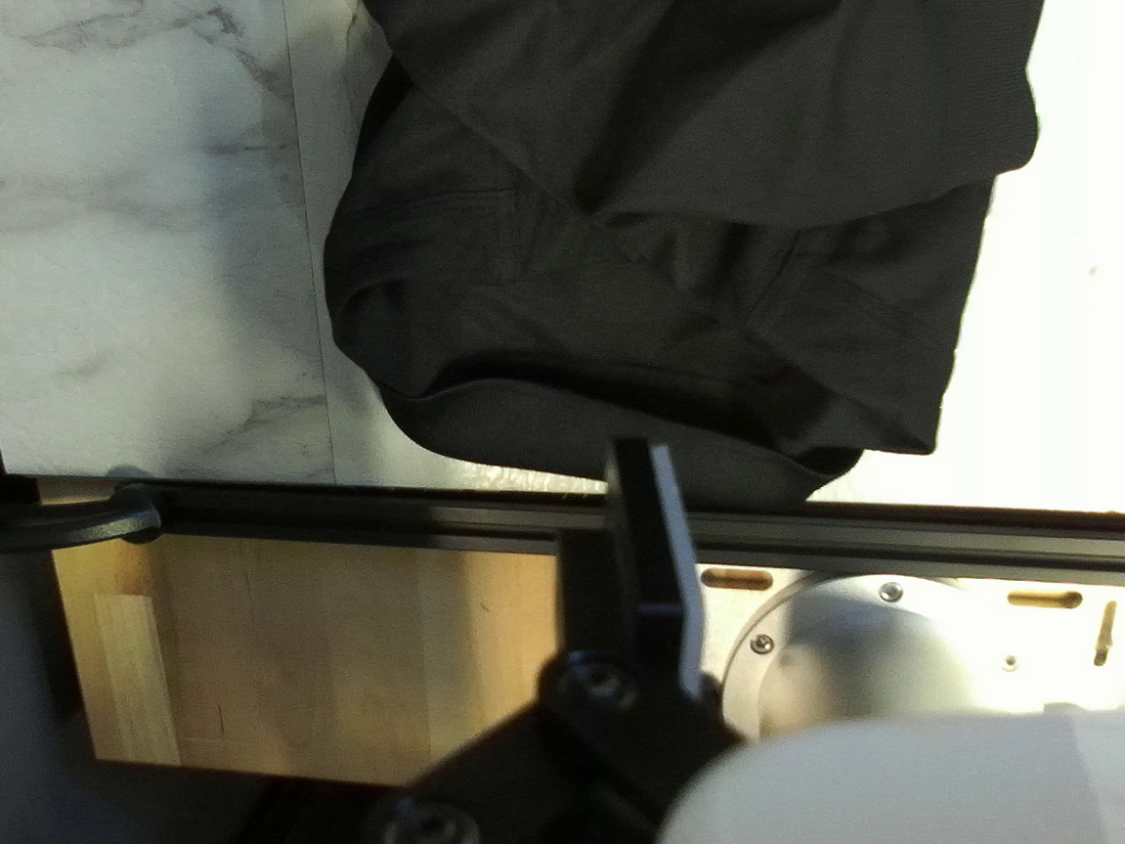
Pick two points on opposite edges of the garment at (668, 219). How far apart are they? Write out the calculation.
True size ≈ 21.4 cm
Opposite edges: (334, 219), (982, 219)
Size in pixels = 982 - 334 = 648 px
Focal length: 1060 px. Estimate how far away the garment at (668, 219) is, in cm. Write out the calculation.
Distance from the camera = focal length · true size / size in pixels = 1060 · 21.4 / 648 = 35.0 cm
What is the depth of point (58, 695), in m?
0.57
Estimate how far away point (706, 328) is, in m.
0.38
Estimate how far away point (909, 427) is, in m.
0.36
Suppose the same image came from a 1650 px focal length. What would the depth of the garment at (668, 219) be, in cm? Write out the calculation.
Distance from the camera = focal length · true size / size in pixels = 1650 · 21.4 / 648 = 54.5 cm
